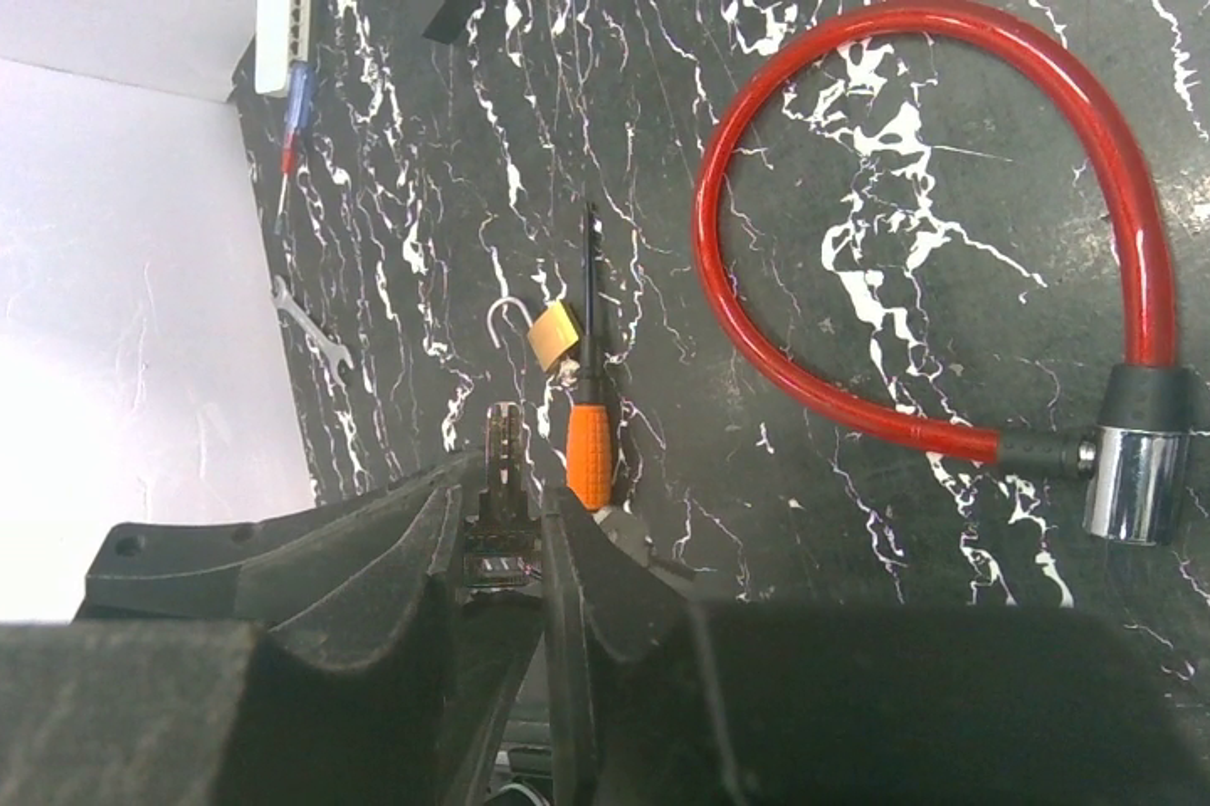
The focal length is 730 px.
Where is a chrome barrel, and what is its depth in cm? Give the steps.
Location: (1140, 484)
Opposite edges: (1130, 543), (1141, 431)
Apparent size = sqrt((1141 - 1130)**2 + (543 - 431)**2) = 113 px
Physical size ~ 3.8 cm
Distance = focal length * physical size / apparent size = 730 * 3.8 / 113 = 24.5 cm
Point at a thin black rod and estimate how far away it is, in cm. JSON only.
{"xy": [590, 316], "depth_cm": 43.9}
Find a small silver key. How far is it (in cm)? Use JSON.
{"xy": [505, 450], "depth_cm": 14.9}
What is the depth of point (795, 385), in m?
0.341
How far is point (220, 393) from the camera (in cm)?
77.8
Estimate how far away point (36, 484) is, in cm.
64.8
